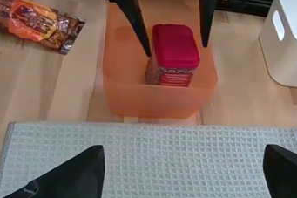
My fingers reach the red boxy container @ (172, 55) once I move 2 millimetres to the left, 5 millimetres up and 208 millimetres forward.
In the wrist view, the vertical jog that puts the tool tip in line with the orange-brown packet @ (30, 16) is 41 millimetres up.
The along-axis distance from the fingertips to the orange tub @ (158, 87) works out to 192 millimetres.
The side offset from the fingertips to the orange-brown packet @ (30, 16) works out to 201 millimetres to the left.
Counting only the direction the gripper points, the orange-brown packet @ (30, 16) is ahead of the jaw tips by 325 millimetres.
